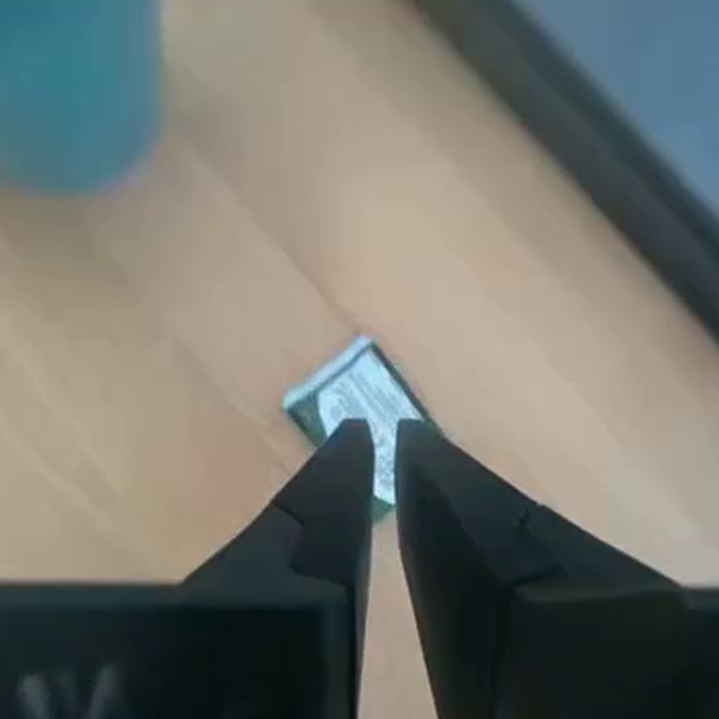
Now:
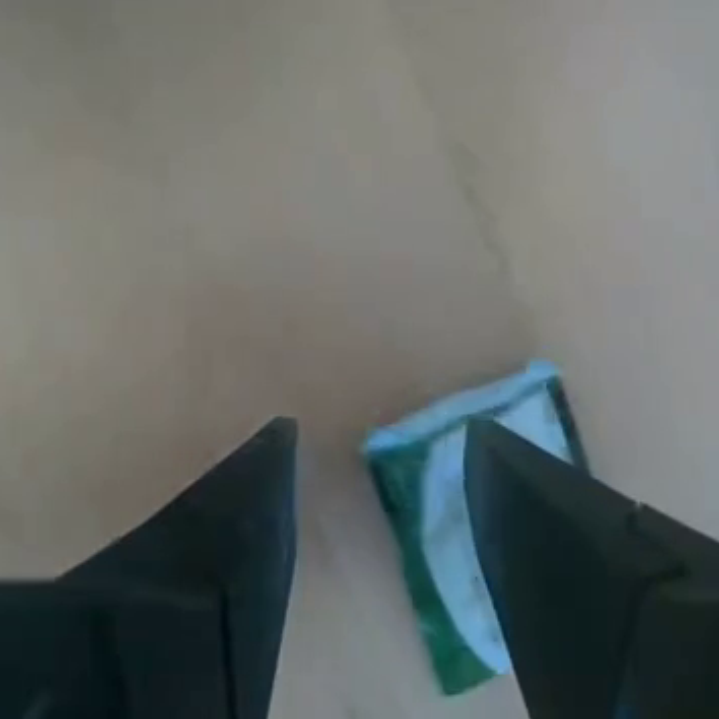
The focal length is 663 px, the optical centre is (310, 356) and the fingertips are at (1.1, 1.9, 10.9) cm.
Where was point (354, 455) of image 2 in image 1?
[280, 409]
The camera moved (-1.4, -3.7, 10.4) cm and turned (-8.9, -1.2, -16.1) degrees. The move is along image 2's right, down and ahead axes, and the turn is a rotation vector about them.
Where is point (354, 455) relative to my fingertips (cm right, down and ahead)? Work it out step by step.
Match in image 1: (280, 409)
Lens distortion: small
Corrected for the turn = (280, 409) rotated by (8.9, 1.2, 16.1) degrees = (295, 299)
Disparity in y = 299 - 455 = -156 px
Pixels from centre = 299 - 356 = -57 px
Depth = (focal length * move down - pixels from centre * move ahead) / disparity = (663 * (-3.7) - (-57) * 10.4) / (-156) = (-2453.1 - (-592.8)) / (-156) = -1860.3 / (-156) = 11.9 cm
Right of the camera = (x - centre x) * depth / focal length = (354 - 310) * 11.9 / 663 = 0.8 cm
Down from the camera = (y - centre y) * depth / focal length = (455 - 356) * 11.9 / 663 = 1.8 cm
From the fingertips = (right, down, depth) - fingertips = (0.8, 1.8, 11.9) - (1.1, 1.9, 10.9) = (-0.3, -0.1, 1.0) cm
If I closed now, would that point be between the fingertips? maybe
